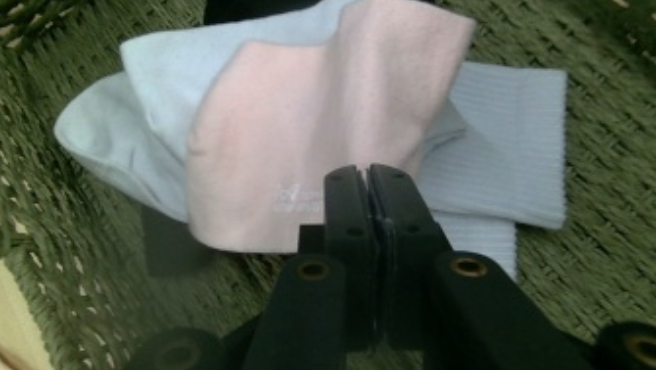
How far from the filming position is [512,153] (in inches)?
6.88

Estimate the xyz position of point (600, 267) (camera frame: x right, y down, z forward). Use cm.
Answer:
(11.0, 3.3, 17.3)

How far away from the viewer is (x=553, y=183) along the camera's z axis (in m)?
0.169

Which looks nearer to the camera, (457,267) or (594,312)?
(457,267)

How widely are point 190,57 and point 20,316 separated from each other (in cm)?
16.5

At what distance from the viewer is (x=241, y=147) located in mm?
153

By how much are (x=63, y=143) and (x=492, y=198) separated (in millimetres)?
183

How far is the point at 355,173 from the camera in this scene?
117mm

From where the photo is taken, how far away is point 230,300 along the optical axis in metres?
0.197

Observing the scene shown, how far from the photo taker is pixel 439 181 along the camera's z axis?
17.3 centimetres

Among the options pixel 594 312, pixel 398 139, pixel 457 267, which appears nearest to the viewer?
pixel 457 267

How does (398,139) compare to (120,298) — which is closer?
(398,139)

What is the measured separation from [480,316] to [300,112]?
0.354ft

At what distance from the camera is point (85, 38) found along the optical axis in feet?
0.791

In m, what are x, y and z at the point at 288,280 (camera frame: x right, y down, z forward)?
(-0.006, 0.016, 0.069)

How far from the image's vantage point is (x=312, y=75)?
0.156m

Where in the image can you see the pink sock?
(324, 126)

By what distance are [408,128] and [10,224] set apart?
0.146 metres
